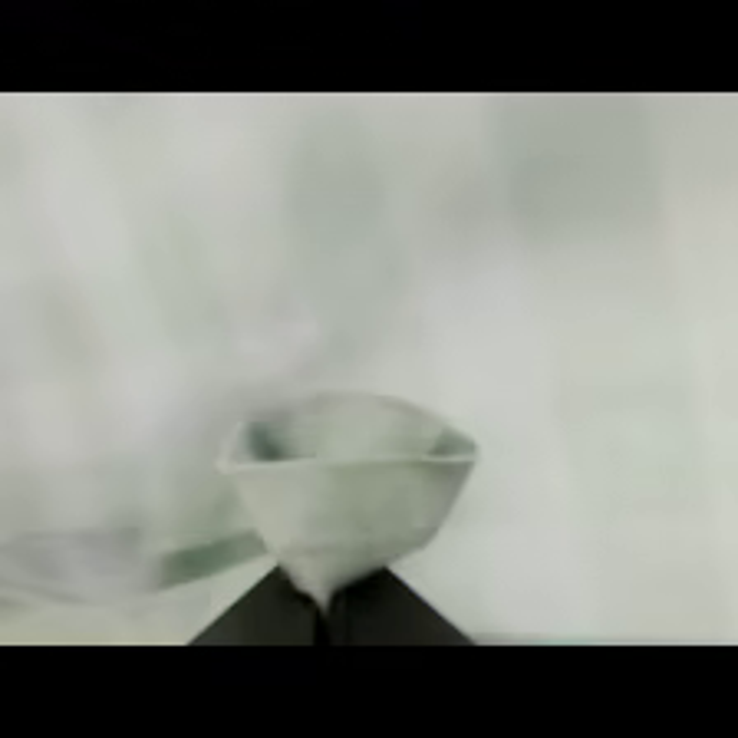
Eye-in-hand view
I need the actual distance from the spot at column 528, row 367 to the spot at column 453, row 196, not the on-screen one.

around 0.06m

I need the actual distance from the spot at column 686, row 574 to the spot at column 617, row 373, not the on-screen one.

around 0.07m

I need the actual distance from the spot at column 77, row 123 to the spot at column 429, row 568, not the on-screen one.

around 0.23m

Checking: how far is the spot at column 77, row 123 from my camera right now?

around 0.31m

